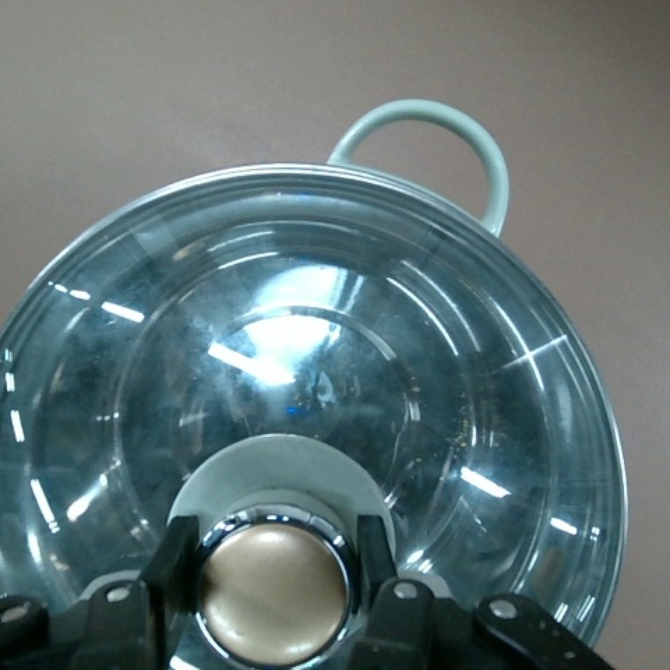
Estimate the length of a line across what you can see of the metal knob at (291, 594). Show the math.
Actual span: about 3.8 cm
Endpoints: (200, 594), (348, 594)
Span in the image = 348 - 200 = 148 px
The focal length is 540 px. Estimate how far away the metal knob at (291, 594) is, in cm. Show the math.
Depth = focal length * actual span / span in the image = 540 * 3.8 / 148 = 13.9 cm
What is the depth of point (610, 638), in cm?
35.0
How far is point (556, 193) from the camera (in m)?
0.327
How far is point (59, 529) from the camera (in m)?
0.202
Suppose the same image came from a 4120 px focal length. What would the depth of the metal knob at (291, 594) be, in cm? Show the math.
Depth = focal length * actual span / span in the image = 4120 * 3.8 / 148 = 105.8 cm
